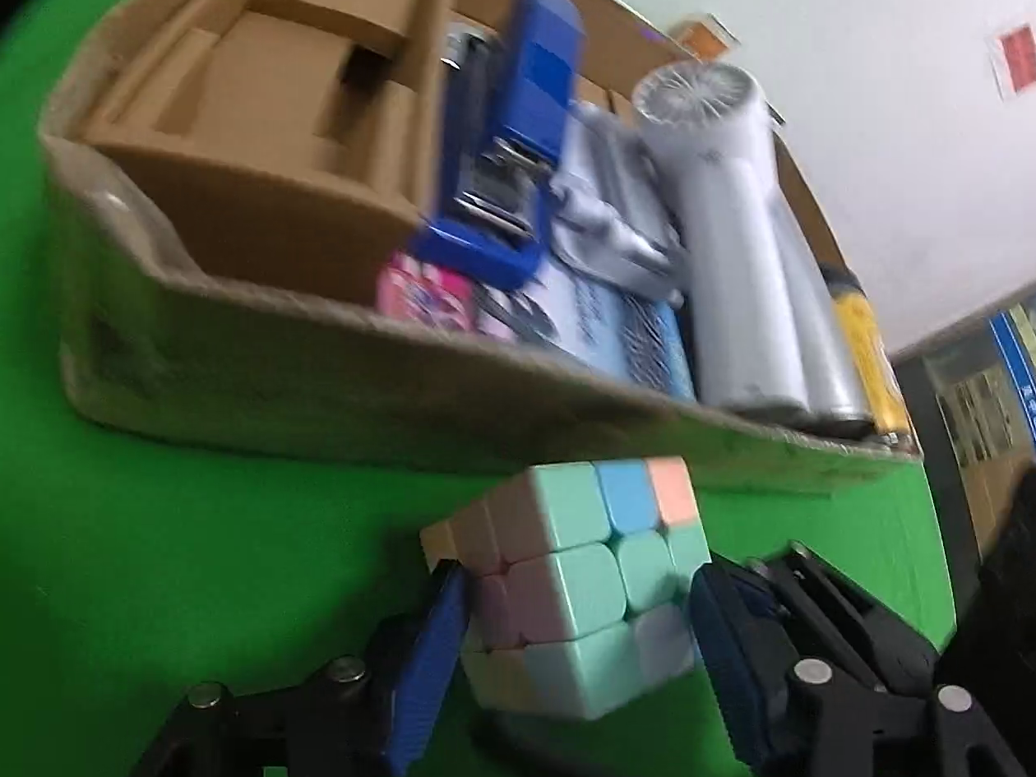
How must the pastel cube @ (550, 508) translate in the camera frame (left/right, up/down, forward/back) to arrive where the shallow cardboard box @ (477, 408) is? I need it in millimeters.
Left: 17 millimetres, then up: 21 millimetres, then forward: 9 millimetres
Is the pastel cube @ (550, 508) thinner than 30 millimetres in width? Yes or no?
Yes
